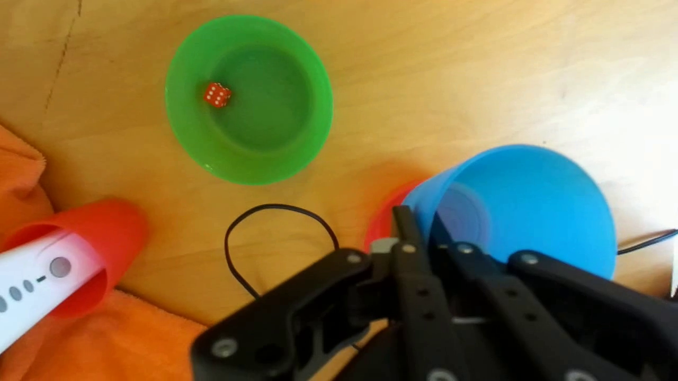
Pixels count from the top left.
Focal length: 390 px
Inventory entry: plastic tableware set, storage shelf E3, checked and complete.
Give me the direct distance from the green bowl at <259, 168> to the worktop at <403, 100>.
5.2 inches
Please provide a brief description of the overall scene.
The photograph looks down on a light wooden surface holding several brightly coloured plastic containers, an orange cloth and a thin black cable. A white device with grey buttons rests partly inside one of the containers at the left. A black mechanical gripper reaches in from the bottom of the picture.
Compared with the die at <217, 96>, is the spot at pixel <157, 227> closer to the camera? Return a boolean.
False
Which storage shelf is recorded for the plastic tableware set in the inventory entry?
The plastic tableware set is recorded on storage shelf E3.
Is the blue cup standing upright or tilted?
The blue cup is tilted.
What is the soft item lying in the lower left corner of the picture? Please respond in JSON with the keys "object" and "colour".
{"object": "cloth", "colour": "orange"}
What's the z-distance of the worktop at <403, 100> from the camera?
12.7 inches
